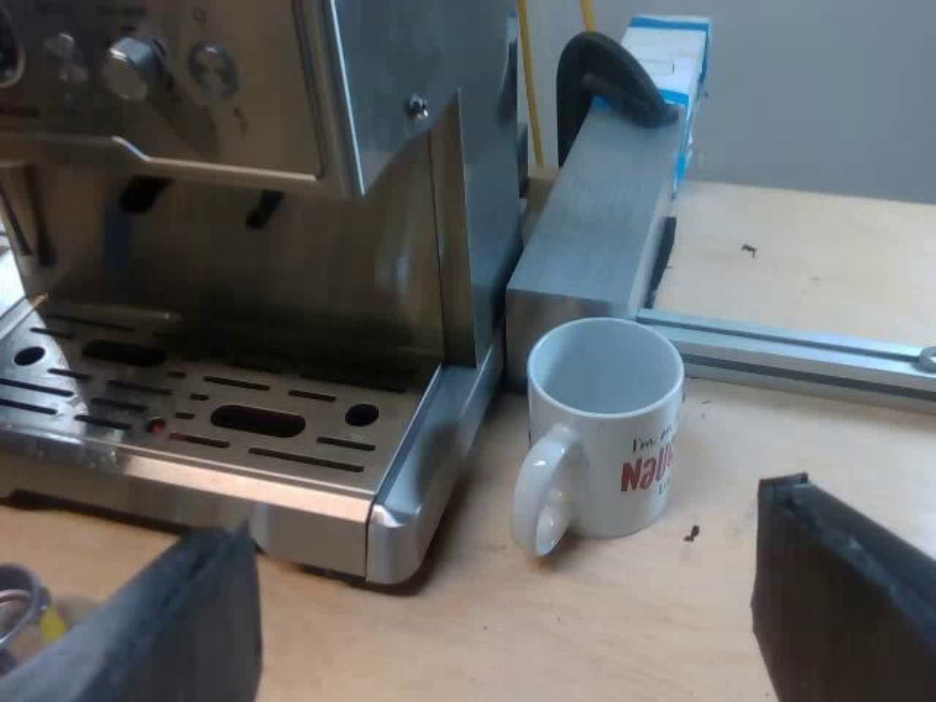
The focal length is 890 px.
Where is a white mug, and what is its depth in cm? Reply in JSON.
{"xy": [603, 376], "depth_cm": 51.3}
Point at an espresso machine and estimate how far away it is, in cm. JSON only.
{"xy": [261, 204], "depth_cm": 50.2}
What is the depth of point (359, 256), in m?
0.510
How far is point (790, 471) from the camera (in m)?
0.531
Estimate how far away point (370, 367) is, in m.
0.533
